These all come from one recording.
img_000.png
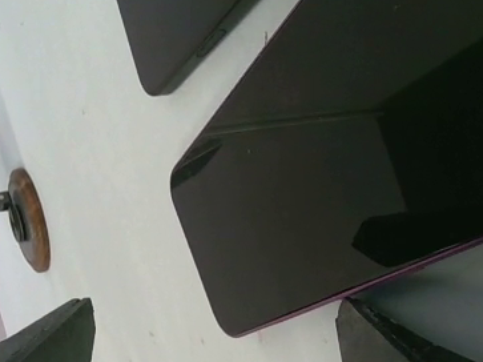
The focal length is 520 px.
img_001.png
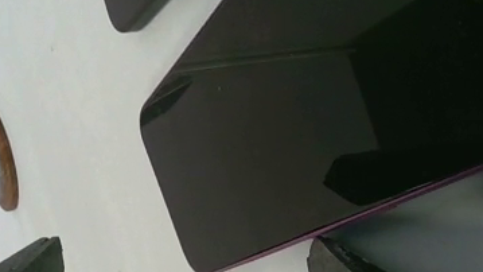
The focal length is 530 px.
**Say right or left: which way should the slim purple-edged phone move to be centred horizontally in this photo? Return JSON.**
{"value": "left"}

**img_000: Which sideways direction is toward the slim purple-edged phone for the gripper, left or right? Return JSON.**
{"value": "right"}

